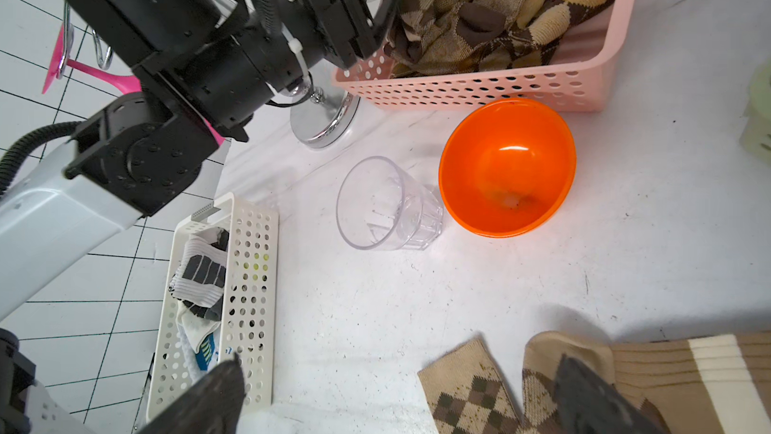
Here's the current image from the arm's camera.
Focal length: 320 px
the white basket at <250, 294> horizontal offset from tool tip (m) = left: 0.21
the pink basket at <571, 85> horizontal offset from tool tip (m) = right: 0.13
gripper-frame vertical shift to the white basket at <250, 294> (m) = down: 0.23
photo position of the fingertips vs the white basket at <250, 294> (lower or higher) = lower
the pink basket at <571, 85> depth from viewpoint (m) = 0.24
